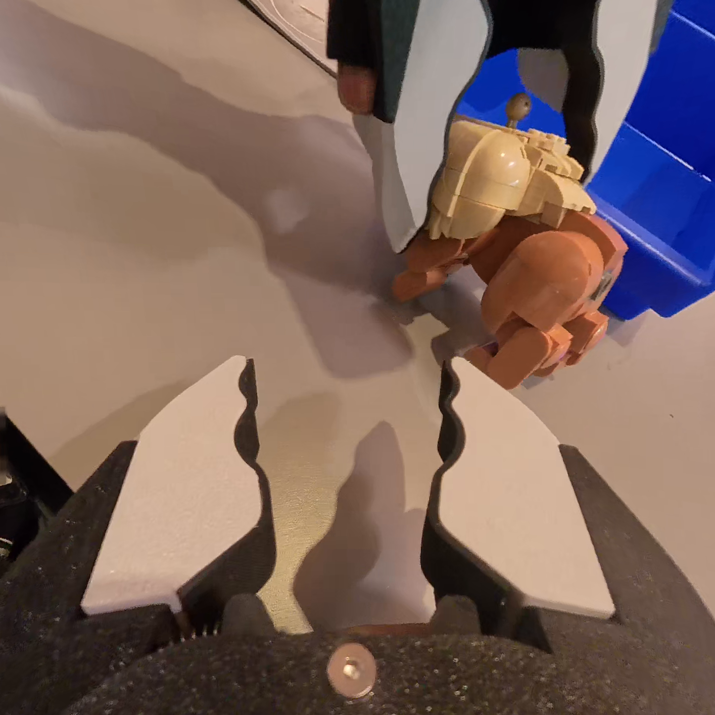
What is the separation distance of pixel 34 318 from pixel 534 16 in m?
0.23

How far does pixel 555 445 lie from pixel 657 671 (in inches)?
1.76

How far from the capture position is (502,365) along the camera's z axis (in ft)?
0.58

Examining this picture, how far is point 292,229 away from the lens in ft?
0.77

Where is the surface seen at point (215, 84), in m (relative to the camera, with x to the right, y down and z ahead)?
(-0.096, -0.182, 0.289)

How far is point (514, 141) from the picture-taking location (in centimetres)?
16.2

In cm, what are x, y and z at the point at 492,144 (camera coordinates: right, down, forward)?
(5.0, -7.8, 15.9)

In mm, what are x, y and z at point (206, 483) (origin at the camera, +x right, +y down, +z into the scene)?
(-29, 25, 77)

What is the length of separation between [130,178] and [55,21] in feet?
0.50

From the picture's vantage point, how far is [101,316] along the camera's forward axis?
0.578 ft

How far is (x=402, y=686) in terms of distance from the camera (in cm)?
4.5

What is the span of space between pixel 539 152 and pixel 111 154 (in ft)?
0.71

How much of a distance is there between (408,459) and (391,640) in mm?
127

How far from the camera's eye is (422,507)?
0.17 metres

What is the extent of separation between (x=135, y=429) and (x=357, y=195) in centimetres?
18.9

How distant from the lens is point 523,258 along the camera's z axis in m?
0.16

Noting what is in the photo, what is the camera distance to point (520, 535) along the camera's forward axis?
0.226 feet

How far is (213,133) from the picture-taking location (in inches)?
10.28
